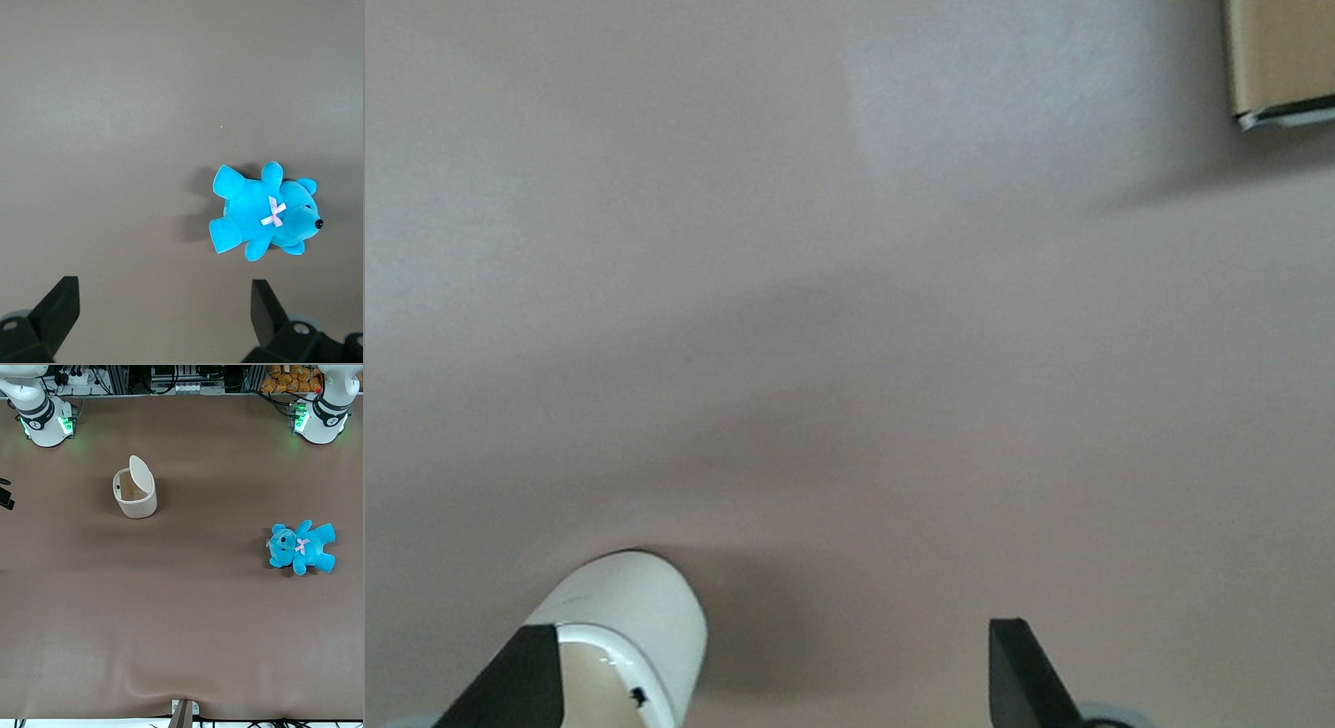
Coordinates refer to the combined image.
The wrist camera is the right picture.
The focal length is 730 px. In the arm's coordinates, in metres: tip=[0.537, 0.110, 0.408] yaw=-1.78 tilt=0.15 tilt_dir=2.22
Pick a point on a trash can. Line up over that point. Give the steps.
Trash can: pixel (618, 669)
Going straight down, the gripper lands at: (868, 309)
Offset right in the picture ≈ -0.165 m
Offset up in the picture ≈ -0.221 m
Picture right, in the arm's axes = (cos(yaw), sin(yaw)) = (cos(-1.78), sin(-1.78)) = (-0.208, -0.978)
Picture up, in the arm's axes = (-sin(yaw), cos(yaw)) = (0.978, -0.208)
Move = offset right × picture right + offset up × picture up = -0.165 × (-0.208, -0.978) + (-0.221) × (0.978, -0.208) = (-0.182, 0.207) m
Goal = tip + move = (0.537, 0.110) + (-0.182, 0.207) = (0.355, 0.317) m
Distance to move = √((-0.182)² + 0.207²) = 0.276 m
Lined up before the move (within 0.02 m)? 0.276 ≥ 0.02, so no
